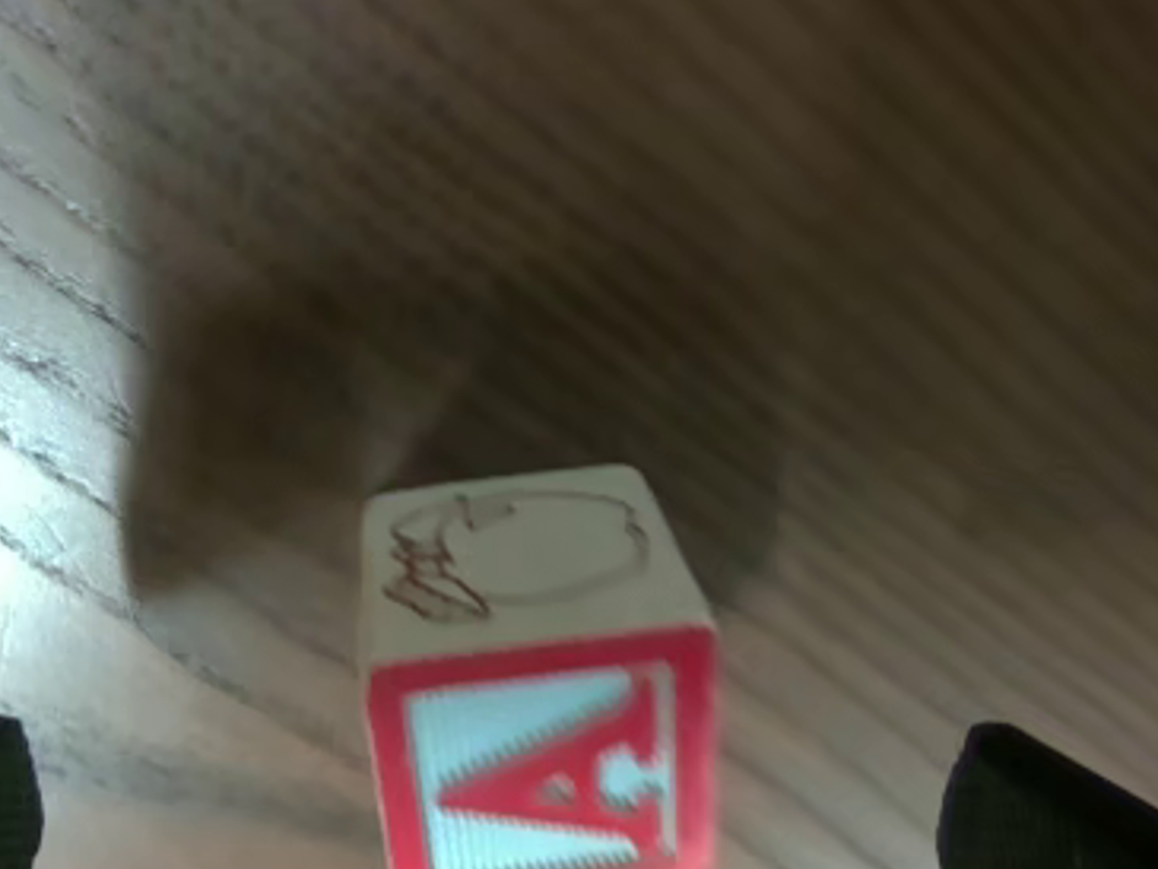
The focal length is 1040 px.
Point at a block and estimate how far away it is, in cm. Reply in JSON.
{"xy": [531, 604], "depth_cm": 9.0}
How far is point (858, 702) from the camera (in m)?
0.128
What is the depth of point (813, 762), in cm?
13.1
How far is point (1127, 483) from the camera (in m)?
0.119
